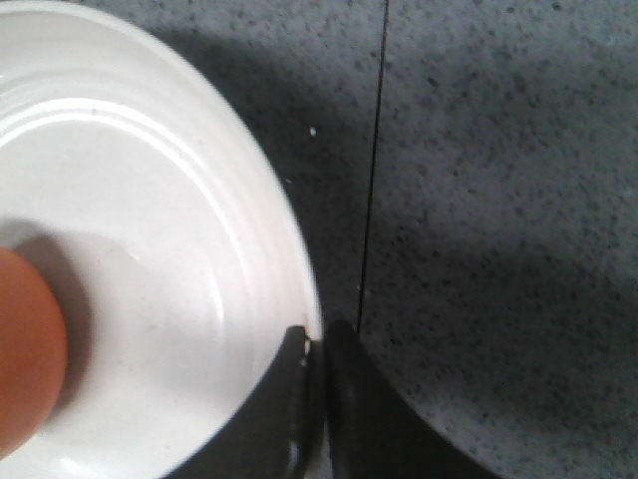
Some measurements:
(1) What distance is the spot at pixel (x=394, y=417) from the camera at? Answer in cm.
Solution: The camera is 7.5 cm from the spot at pixel (x=394, y=417).
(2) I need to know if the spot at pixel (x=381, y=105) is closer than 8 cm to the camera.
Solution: No.
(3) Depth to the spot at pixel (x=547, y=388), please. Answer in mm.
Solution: Somewhere near 176 mm.
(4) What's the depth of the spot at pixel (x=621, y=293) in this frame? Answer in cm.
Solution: 17.4 cm.
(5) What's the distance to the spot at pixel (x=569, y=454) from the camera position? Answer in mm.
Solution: 174 mm, roughly.
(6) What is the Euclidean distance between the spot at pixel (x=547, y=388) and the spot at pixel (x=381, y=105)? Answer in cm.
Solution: Roughly 11.9 cm.
